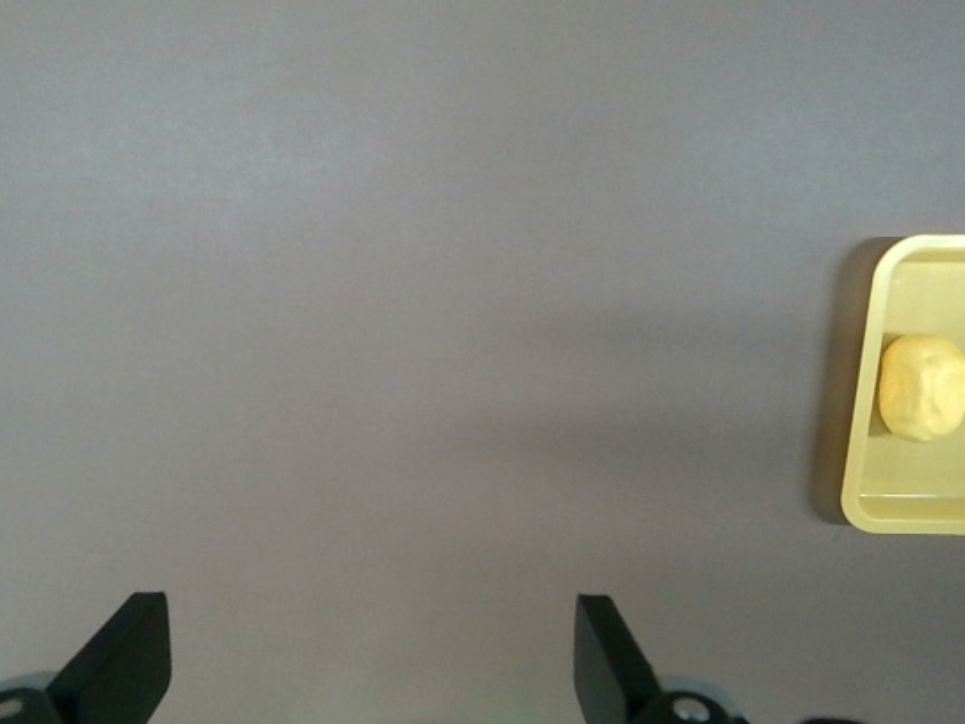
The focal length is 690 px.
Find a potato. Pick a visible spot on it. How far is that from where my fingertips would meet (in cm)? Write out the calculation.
Where the fingertips would meet: at (373, 640), depth ≈ 16.4 cm
Potato: at (924, 385), depth ≈ 57.1 cm
Forward = object depth - fingertip depth = 57.1 - 16.4 = 40.7 cm
Right of the fingertips ≈ 43.5 cm
Down from the fingertips ≈ -5.7 cm
Distance = √(forward² + right² + down²) = √(40.7² + 43.5² + (-5.7)²) = 59.8 cm
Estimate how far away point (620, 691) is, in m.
0.115
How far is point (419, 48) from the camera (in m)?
0.568
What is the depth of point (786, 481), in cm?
63.2
